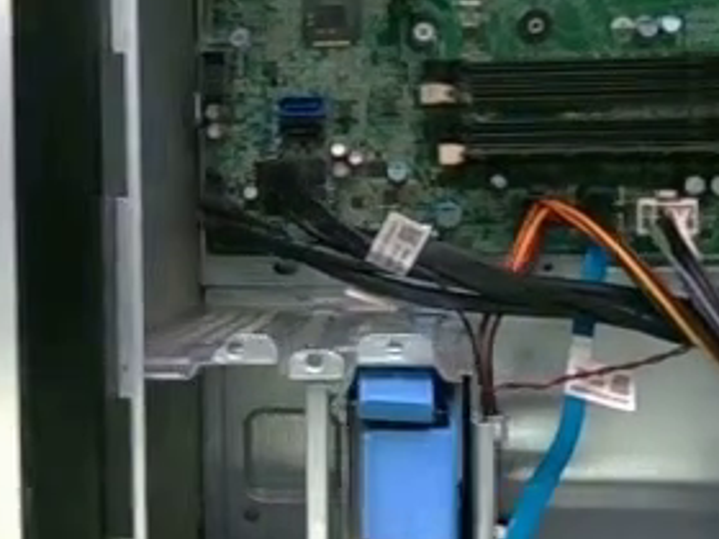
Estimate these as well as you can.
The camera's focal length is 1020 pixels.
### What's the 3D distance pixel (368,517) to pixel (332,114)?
Close to 174 millimeters.

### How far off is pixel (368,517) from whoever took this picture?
231 millimeters.

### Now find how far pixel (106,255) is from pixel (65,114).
Estimated: 32 millimeters.

